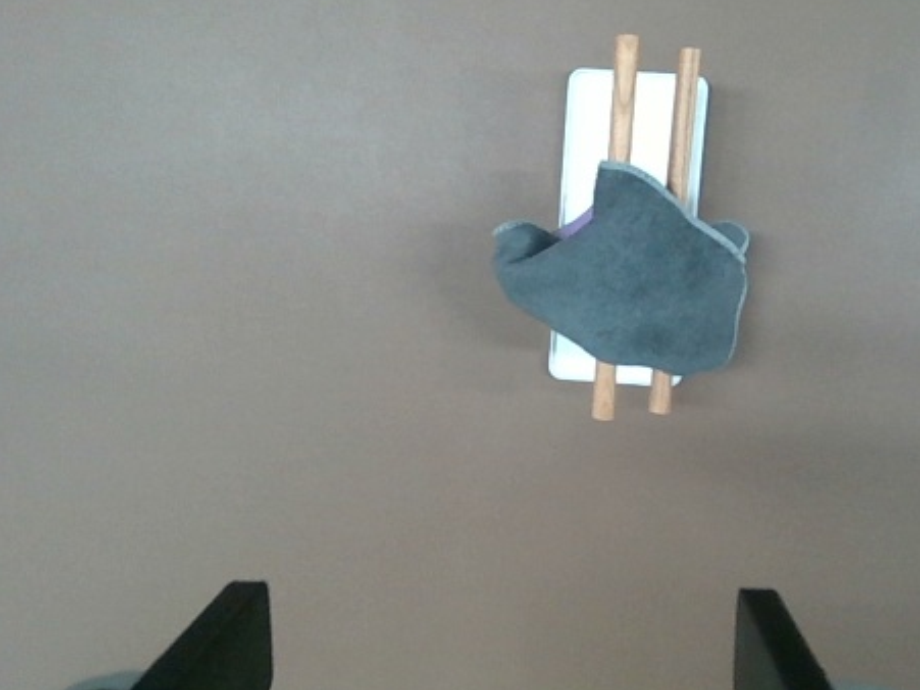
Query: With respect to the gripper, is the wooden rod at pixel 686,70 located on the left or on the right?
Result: Right, as far as I can tell.
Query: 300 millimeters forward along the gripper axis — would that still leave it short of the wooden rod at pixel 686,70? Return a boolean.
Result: true
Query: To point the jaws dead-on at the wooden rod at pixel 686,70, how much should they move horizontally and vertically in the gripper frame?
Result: Shift 94 millimeters right and 202 millimeters up.
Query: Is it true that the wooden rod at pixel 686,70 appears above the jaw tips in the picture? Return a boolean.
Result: True.
